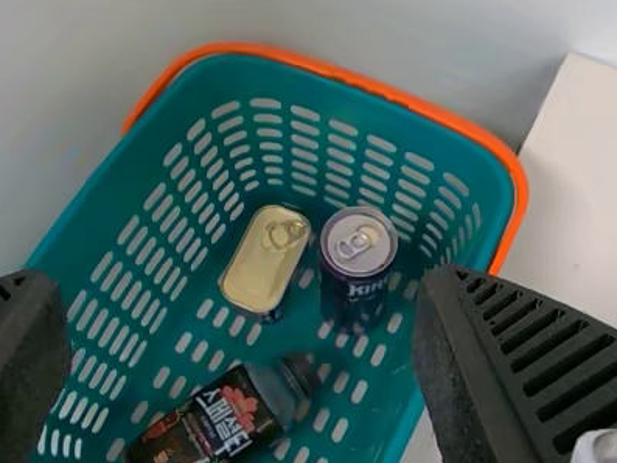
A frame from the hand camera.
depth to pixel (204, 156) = 0.509 m
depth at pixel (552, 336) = 0.094 m
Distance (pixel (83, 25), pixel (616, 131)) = 0.422 m
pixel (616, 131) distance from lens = 0.484 m
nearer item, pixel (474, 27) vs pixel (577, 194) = pixel (577, 194)
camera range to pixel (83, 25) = 0.454 m
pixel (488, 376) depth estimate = 0.089 m
